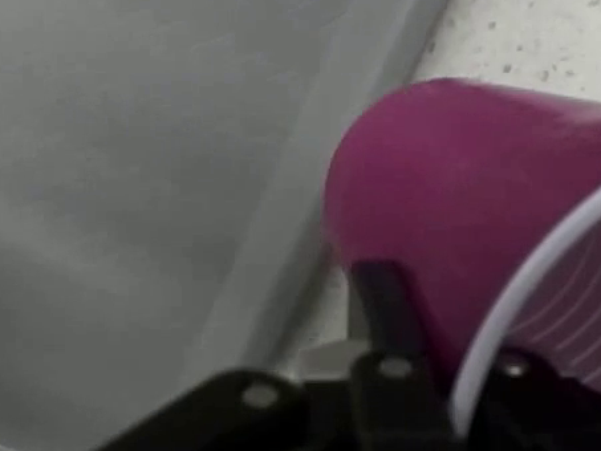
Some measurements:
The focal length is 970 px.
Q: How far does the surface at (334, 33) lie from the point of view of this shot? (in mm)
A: About 281 millimetres.
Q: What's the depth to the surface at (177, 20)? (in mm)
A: About 273 millimetres.
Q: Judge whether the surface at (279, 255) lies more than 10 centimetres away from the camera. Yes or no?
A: Yes.
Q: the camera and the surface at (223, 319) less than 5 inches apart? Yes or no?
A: No.
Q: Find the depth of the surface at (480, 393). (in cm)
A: About 12.9 centimetres.
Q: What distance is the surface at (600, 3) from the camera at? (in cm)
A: About 29.3 centimetres.
